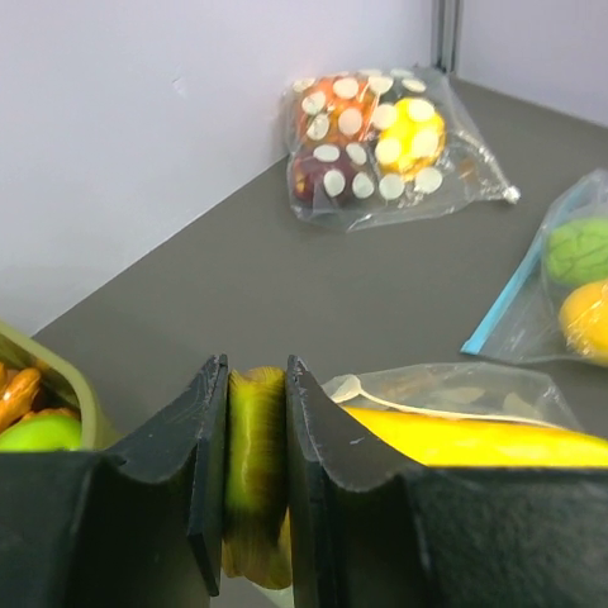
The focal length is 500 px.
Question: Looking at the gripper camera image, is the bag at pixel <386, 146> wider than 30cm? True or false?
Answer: false

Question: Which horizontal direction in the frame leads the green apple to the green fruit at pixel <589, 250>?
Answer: right

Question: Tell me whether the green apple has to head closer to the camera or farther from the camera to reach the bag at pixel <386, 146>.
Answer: farther

